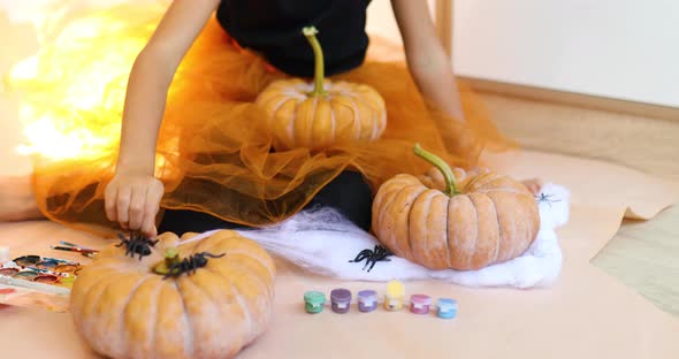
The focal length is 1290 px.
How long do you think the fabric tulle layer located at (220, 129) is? Around 0.70 m
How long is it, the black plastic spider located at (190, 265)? Around 0.08 m
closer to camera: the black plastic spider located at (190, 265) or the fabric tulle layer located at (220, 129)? The black plastic spider
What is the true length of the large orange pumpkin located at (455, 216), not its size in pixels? Around 0.21 m
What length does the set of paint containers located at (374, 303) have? Around 0.19 m
